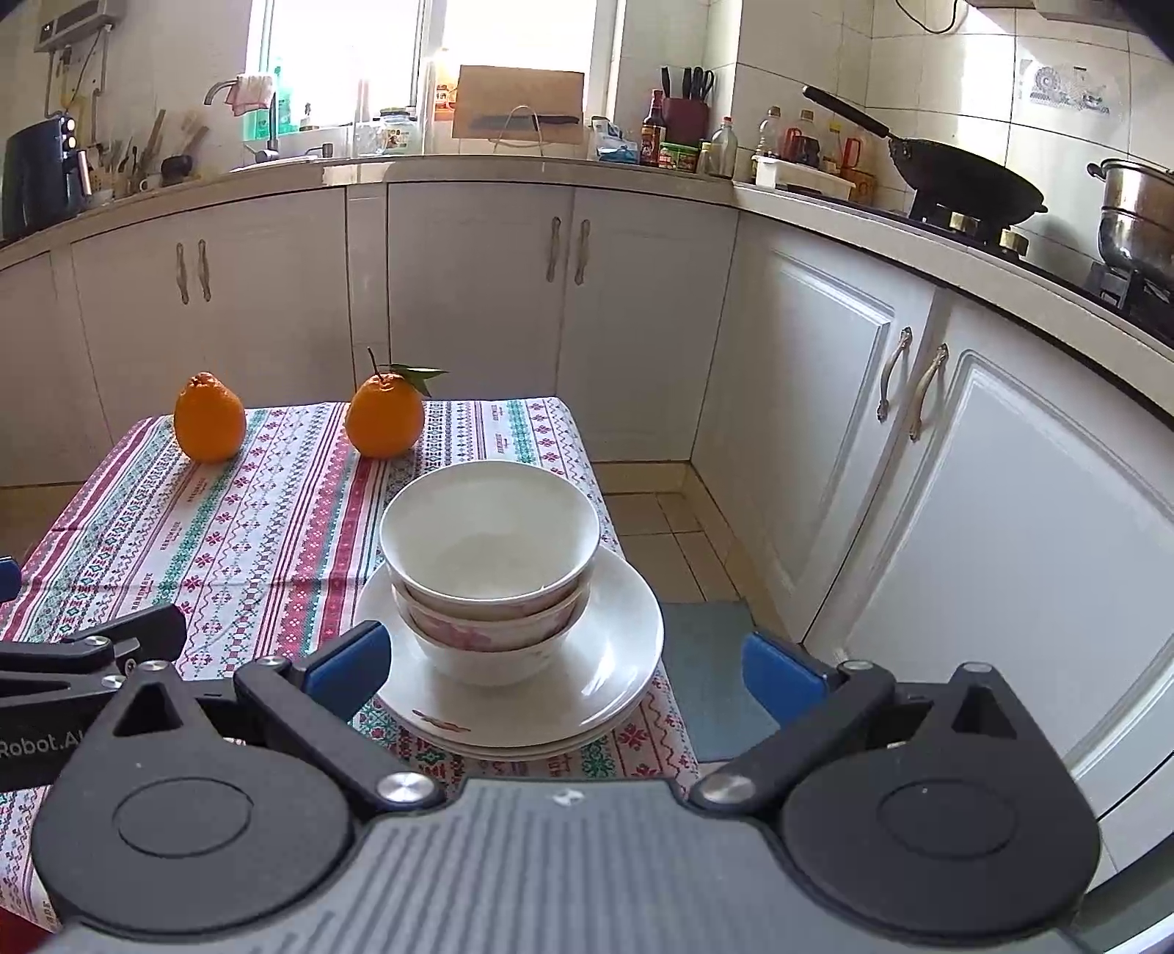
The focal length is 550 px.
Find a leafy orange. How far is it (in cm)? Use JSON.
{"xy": [385, 417], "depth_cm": 49.3}
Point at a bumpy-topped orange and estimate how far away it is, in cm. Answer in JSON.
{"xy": [208, 417], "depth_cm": 45.4}
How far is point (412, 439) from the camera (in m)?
0.519
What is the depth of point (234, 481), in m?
0.469
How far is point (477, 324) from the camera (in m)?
1.145
